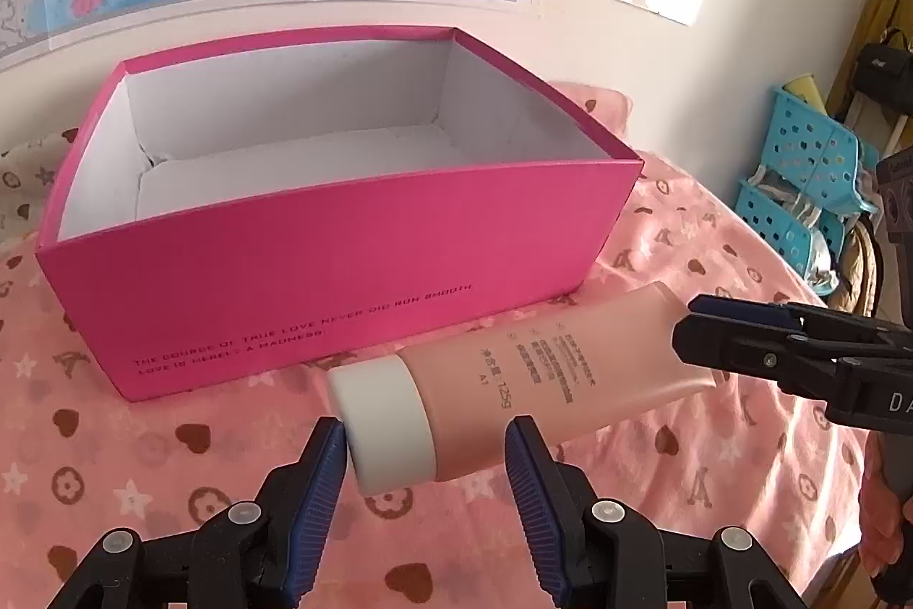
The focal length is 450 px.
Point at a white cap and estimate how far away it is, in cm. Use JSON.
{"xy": [375, 397], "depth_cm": 12.3}
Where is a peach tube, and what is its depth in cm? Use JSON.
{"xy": [423, 413], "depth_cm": 12.3}
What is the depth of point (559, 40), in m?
0.422
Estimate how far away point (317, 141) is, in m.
0.372
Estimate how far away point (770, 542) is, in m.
0.167
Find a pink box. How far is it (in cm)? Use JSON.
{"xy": [267, 201], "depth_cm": 14.5}
